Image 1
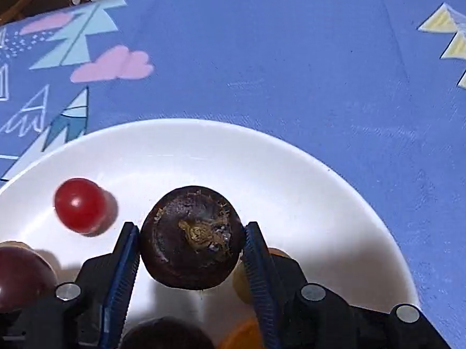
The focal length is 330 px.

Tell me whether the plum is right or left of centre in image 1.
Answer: left
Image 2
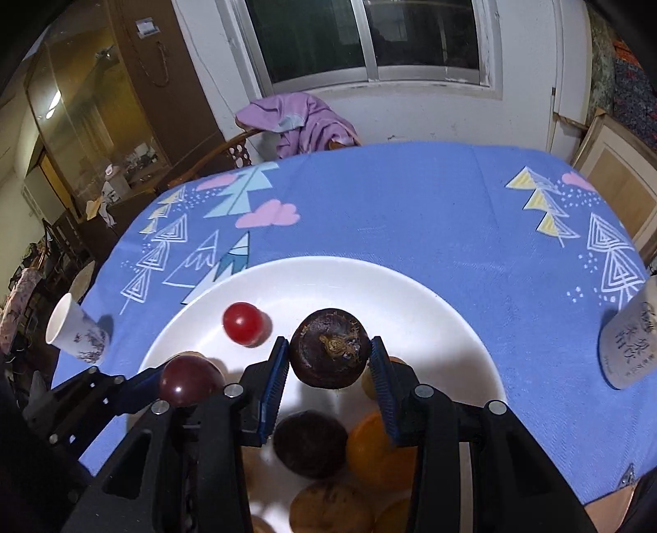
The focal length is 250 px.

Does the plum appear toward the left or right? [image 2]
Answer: left
